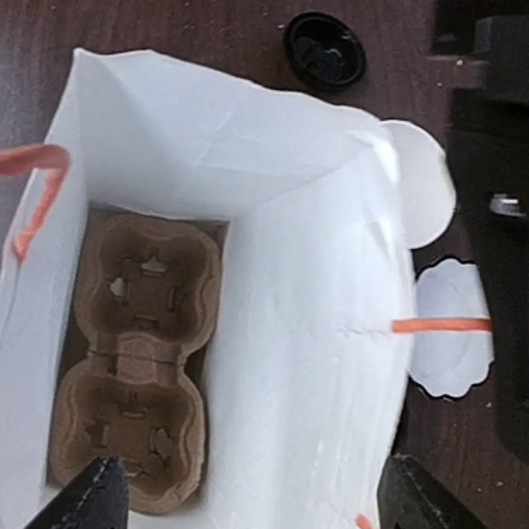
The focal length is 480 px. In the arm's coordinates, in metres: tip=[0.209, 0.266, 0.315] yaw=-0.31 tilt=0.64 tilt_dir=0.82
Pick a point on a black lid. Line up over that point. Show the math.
Black lid: pixel (327, 55)
Where the gripper would land: (139, 356)
Gap right in the image ≈ 0.180 m
Gap up in the image ≈ 0.289 m
Image right, in the arm's axes = (cos(yaw), sin(yaw)) = (cos(-0.31), sin(-0.31)) = (0.952, -0.305)
Image up, in the arm's axes = (-sin(yaw), cos(yaw)) = (0.305, 0.952)
Move = gap right × image right + gap up × image up = 0.180 × (0.952, -0.305) + 0.289 × (0.305, 0.952) = (0.260, 0.220) m
Goal = tip + move = (0.209, 0.266) + (0.260, 0.220) = (0.469, 0.486) m
Length of the move = √(0.260² + 0.220²) = 0.341 m
Lined up to begin with (within 0.02 m)? 0.341 ≥ 0.02, so no
